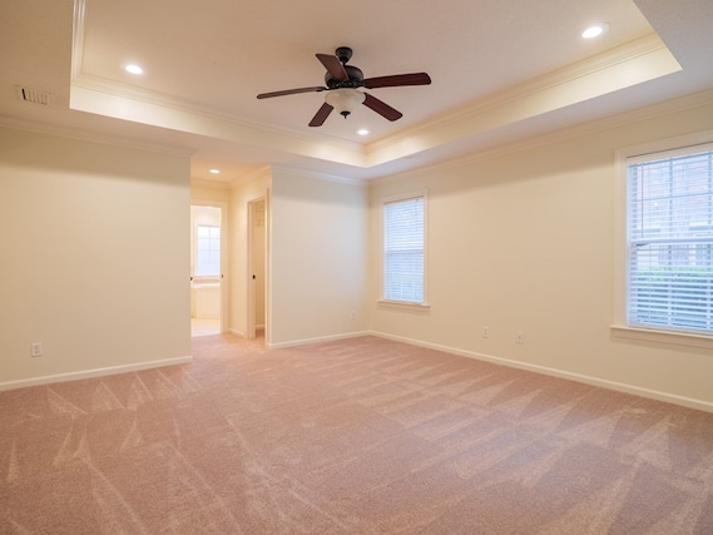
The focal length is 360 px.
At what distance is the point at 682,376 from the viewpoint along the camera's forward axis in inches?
126

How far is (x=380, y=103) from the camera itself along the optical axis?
296 cm

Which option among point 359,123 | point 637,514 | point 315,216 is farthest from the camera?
point 315,216

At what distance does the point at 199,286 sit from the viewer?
8109 mm

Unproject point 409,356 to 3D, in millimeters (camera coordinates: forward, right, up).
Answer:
(4755, 674, -1155)

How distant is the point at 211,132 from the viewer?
3877mm

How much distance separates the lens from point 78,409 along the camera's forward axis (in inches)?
115

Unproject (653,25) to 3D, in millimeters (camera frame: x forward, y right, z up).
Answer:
(2247, 1767, 1444)

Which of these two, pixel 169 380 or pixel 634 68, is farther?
pixel 169 380

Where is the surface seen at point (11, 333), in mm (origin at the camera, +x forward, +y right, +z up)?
(3330, -3283, -632)

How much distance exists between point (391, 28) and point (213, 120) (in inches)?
87.3

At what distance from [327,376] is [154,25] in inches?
133

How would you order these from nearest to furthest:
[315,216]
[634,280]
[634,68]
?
[634,68], [634,280], [315,216]

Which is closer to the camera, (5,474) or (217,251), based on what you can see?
(5,474)

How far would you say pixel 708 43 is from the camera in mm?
2403

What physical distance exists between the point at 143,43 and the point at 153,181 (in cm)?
175

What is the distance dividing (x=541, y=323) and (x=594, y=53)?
2573 mm

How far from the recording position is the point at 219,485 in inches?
77.9

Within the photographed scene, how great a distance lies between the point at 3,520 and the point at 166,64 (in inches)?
126

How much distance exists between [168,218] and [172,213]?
0.25 ft

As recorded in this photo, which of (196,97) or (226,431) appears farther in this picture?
(196,97)

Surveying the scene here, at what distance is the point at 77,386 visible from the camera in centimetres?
345

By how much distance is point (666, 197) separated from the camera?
3329 millimetres
